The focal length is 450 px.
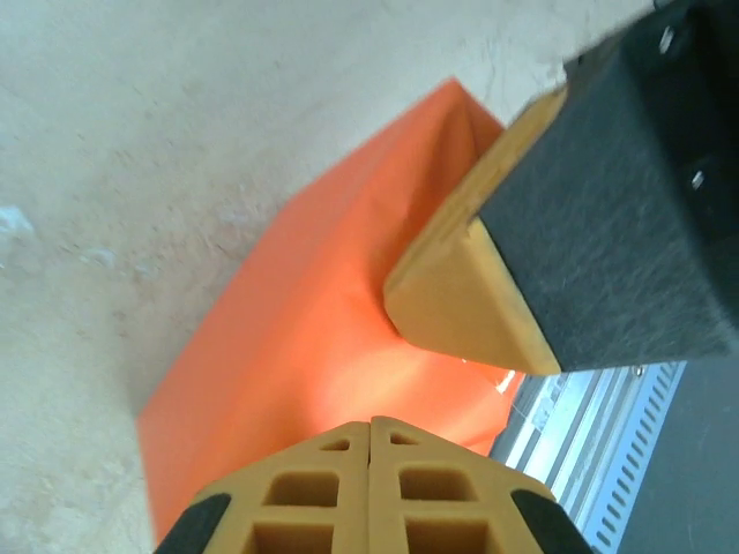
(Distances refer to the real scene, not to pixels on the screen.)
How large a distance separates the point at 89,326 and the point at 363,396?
17.3 cm

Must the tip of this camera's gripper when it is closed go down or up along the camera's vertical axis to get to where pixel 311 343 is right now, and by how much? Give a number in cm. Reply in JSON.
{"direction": "up", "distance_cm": 1.8}

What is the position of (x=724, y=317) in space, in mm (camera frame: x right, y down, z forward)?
(66, 8, 81)

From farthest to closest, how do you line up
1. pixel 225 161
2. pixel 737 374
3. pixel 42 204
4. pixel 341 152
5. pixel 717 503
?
pixel 737 374 > pixel 717 503 > pixel 341 152 > pixel 225 161 > pixel 42 204

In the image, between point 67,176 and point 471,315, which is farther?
point 67,176

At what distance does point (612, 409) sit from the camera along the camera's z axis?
1.189 ft

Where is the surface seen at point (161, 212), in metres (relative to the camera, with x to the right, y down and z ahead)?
(-0.109, -0.033, 0.240)

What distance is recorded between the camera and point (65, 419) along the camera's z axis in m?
0.209

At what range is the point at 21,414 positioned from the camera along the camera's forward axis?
0.664 feet

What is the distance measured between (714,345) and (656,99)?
0.046m

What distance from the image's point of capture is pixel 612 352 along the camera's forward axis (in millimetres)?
85

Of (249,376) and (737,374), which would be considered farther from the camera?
(737,374)

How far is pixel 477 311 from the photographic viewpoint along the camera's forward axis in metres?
0.091

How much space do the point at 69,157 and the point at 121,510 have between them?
0.176 meters

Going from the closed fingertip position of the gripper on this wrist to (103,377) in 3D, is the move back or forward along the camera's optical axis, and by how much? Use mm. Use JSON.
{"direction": "forward", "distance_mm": 124}

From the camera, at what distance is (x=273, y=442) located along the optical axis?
102mm

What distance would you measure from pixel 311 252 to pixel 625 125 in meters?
0.078

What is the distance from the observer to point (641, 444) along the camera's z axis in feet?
1.216

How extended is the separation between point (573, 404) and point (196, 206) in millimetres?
306

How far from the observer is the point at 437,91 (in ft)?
0.449

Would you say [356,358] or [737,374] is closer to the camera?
[356,358]

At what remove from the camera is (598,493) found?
0.343 m

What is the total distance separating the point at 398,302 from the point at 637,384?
363 millimetres

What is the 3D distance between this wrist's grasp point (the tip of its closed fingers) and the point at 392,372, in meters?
0.023

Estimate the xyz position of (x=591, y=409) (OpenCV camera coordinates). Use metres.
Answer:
(0.179, 0.107, 0.353)

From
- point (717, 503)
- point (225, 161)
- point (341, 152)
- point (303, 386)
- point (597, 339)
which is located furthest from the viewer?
point (717, 503)

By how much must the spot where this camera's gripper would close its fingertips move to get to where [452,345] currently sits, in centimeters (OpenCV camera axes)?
(1.9, -1.8, 0.8)
